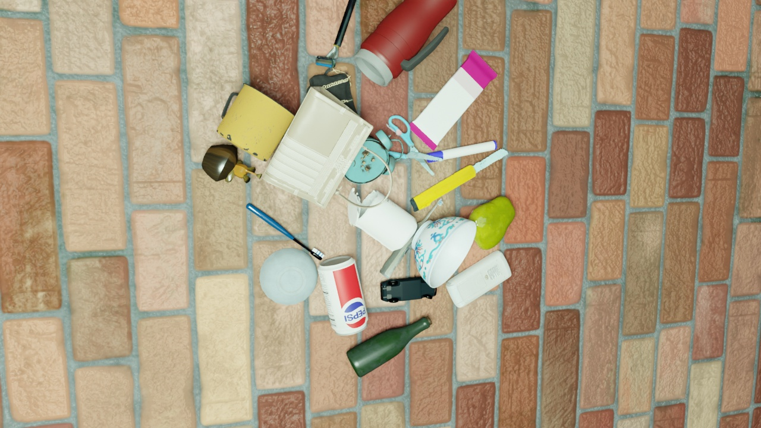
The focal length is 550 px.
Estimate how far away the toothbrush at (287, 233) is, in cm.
98.3
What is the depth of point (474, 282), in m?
1.081
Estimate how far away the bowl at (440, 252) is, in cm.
102.1
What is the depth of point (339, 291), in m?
0.962
